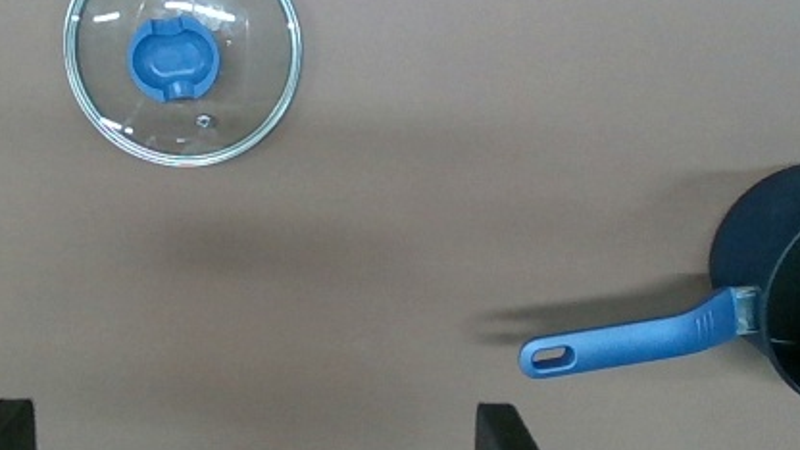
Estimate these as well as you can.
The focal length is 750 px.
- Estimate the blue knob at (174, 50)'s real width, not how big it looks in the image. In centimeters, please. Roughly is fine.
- Measured across, the blue knob at (174, 50) comes to 6 cm.
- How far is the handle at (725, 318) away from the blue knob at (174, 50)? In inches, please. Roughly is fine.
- In the real scene, the handle at (725, 318) and the blue knob at (174, 50) are separated by 16 in, point to point.
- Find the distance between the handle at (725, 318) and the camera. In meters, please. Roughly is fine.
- The handle at (725, 318) is at a depth of 0.51 m.
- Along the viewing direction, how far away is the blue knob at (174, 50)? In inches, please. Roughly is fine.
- Looking through the camera, the blue knob at (174, 50) is about 20 in away.
